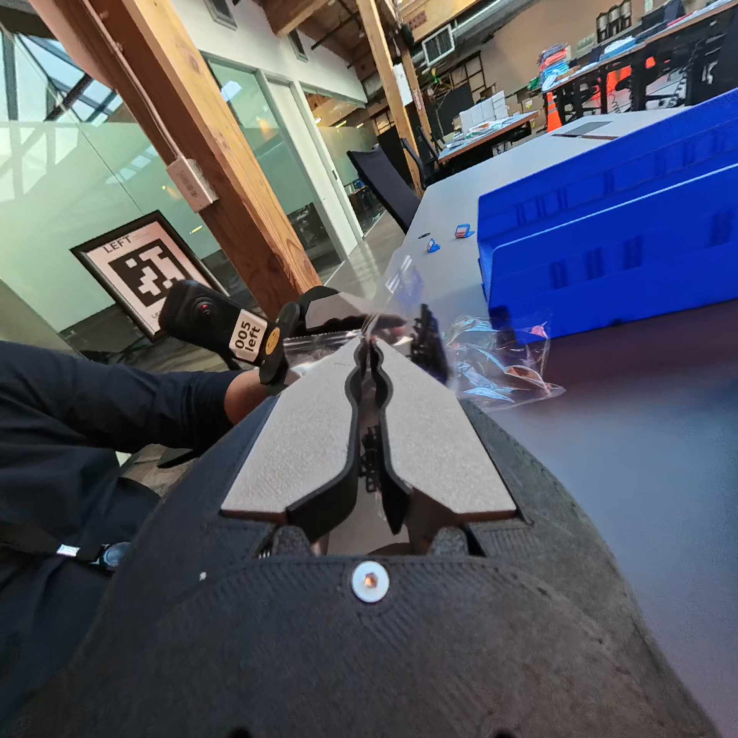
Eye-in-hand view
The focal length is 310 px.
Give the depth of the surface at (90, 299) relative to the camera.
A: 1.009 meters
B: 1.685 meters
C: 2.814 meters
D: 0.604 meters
B: 1.685 meters
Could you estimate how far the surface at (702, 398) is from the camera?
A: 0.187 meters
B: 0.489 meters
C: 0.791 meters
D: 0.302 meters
A: 0.187 meters
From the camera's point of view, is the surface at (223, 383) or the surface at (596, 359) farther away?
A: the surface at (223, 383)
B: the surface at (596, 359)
A: the surface at (223, 383)
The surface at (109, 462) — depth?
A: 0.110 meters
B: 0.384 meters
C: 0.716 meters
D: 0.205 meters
B: 0.384 meters
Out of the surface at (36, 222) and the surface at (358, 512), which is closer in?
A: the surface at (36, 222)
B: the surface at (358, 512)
B: the surface at (358, 512)
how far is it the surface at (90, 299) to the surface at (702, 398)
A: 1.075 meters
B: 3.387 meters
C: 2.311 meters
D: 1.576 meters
C: 2.311 meters
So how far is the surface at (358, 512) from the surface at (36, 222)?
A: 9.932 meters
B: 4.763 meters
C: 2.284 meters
C: 2.284 meters
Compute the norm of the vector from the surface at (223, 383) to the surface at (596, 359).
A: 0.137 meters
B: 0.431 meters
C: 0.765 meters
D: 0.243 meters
B: 0.431 meters
